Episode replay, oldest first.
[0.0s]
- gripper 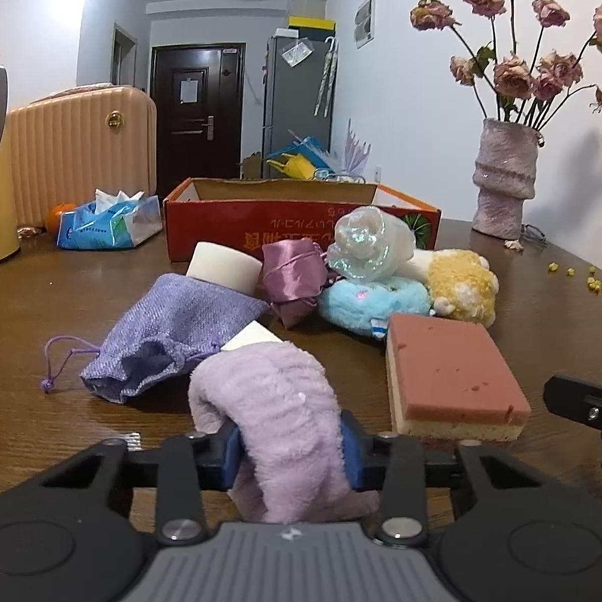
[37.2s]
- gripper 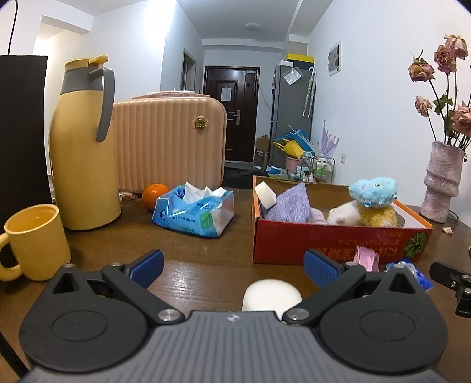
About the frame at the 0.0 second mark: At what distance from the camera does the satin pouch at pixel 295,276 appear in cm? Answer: 27.8 cm
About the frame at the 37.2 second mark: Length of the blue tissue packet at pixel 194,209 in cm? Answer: 14.7 cm
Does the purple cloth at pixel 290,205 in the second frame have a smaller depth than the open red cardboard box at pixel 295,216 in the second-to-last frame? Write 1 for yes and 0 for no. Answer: 1
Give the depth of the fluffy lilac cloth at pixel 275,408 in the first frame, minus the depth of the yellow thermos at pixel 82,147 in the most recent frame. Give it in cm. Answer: -16.6 cm
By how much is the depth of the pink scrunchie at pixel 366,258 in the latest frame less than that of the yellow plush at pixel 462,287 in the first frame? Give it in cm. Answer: 6.2 cm
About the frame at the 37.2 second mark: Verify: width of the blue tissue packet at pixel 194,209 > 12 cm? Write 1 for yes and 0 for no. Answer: 0
